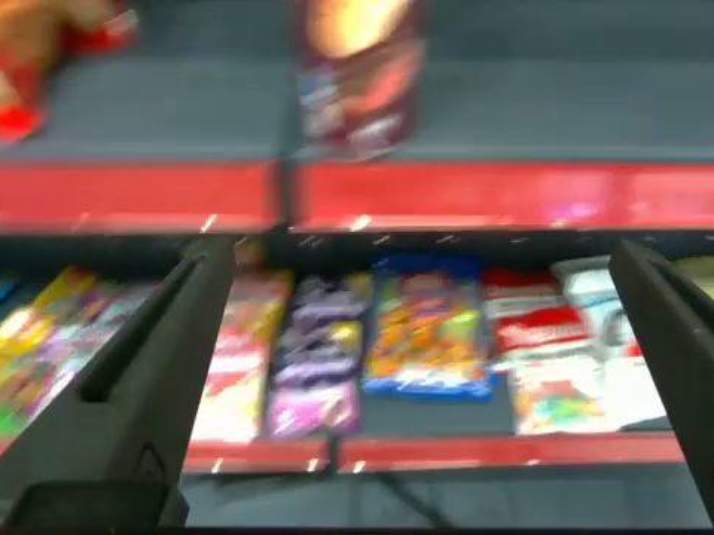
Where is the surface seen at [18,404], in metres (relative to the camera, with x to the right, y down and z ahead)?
(-0.450, 0.184, 0.671)

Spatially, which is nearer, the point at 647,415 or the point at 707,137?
the point at 707,137

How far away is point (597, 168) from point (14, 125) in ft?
1.237

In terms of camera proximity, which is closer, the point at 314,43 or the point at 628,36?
the point at 314,43

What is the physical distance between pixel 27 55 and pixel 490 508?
951 millimetres

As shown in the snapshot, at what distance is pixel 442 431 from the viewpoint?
1.950 feet

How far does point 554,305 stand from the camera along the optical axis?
0.684 metres

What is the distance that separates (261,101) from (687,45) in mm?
377

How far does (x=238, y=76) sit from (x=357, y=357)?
397 millimetres

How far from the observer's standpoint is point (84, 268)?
812 millimetres

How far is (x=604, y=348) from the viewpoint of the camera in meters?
0.633

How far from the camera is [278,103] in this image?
1.146ft

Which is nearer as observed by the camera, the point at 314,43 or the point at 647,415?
the point at 314,43

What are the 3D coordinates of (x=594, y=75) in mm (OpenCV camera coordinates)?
(189, -153, 375)

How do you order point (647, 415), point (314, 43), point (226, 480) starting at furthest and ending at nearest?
1. point (226, 480)
2. point (647, 415)
3. point (314, 43)

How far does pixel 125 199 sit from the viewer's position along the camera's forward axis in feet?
1.047

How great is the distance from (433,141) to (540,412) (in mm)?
438

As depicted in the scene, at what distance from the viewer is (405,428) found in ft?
1.963

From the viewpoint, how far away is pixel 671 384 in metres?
0.094

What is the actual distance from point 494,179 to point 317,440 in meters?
0.419

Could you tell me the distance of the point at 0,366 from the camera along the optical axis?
710 mm

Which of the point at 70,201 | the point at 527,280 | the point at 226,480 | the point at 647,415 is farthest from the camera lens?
the point at 226,480

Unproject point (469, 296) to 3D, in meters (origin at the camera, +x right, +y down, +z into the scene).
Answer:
(0.166, 0.043, 0.703)
